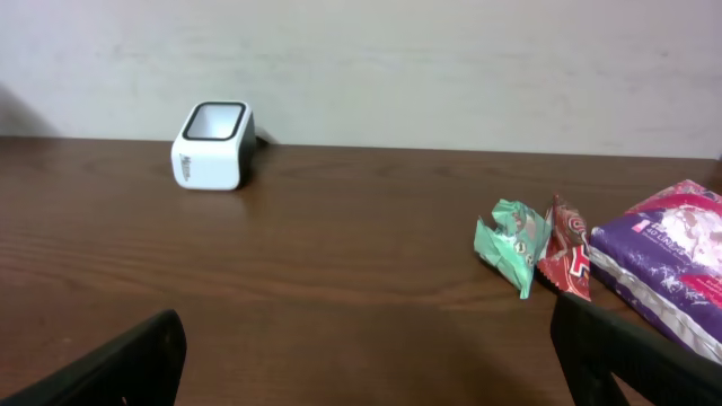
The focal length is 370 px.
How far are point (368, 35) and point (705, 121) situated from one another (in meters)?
0.537

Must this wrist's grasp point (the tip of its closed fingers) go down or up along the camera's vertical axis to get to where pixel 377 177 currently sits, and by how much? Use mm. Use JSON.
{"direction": "up", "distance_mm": 69}

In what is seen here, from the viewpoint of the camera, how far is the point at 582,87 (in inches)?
21.58

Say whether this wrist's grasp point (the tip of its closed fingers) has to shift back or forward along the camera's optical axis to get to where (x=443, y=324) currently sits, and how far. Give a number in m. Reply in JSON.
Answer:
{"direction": "forward", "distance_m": 0.211}

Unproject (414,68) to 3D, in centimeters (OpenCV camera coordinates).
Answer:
(8.6, -20.1, 55.1)

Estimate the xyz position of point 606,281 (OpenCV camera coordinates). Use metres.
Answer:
(0.230, 0.074, 0.335)

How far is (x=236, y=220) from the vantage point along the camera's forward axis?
1.419 ft

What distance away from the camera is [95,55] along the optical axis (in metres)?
0.572

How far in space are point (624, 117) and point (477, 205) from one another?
315 mm

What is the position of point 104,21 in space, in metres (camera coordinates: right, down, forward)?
(-0.381, -0.270, 0.546)

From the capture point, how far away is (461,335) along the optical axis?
0.970 ft

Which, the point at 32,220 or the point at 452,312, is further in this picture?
the point at 32,220

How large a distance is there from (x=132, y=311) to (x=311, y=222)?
196mm

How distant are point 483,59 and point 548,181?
0.202 meters

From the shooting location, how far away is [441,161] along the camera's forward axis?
22.75 inches

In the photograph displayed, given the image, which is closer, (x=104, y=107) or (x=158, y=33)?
(x=158, y=33)

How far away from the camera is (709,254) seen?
0.915 feet

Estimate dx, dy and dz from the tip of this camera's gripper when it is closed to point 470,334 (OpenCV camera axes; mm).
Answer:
(92, 73, 202)

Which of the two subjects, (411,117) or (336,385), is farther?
(411,117)

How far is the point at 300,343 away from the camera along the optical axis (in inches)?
11.34

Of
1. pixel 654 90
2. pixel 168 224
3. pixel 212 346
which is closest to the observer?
pixel 212 346

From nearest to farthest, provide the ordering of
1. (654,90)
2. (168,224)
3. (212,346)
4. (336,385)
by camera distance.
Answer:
(336,385) < (212,346) < (168,224) < (654,90)

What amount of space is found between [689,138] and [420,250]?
1.714 feet

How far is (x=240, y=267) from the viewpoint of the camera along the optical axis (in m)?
0.362

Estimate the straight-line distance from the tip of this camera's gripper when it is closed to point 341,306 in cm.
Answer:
23.4

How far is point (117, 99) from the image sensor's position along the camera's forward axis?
1.993 ft

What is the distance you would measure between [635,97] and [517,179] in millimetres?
231
